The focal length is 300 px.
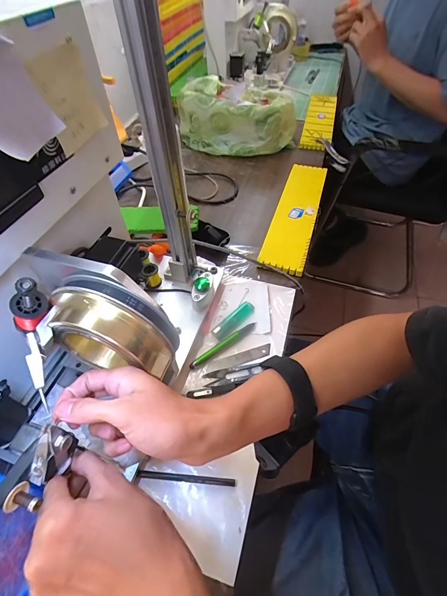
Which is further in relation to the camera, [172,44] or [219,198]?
[172,44]

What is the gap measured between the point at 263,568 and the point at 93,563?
0.27 m

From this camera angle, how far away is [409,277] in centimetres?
112.4

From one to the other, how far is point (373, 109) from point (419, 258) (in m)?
0.79

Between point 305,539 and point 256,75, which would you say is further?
point 256,75

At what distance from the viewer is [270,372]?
0.895 feet

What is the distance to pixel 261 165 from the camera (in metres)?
0.74

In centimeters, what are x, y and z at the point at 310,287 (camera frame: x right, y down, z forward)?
(37.2, -4.3, 128.6)

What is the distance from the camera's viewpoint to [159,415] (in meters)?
0.22

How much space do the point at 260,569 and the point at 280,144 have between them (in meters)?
0.81

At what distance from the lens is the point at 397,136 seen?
0.82 metres

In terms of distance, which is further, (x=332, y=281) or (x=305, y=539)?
(x=332, y=281)

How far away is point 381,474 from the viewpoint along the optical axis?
0.40 m

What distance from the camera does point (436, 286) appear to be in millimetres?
1471

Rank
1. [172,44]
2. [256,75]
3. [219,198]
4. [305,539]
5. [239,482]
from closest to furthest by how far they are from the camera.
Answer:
[239,482]
[305,539]
[219,198]
[256,75]
[172,44]

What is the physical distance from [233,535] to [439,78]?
3.251ft

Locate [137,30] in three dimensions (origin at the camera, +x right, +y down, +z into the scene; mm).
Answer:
(-71, -222, 248)

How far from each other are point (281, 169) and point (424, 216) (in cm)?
62.5

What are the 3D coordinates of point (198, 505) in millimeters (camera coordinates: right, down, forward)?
(-27, 222, 321)

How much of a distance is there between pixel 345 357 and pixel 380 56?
0.79 m

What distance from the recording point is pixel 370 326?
0.30 m

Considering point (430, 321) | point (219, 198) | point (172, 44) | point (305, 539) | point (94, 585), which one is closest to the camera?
point (94, 585)

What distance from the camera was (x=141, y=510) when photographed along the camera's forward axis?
0.732ft
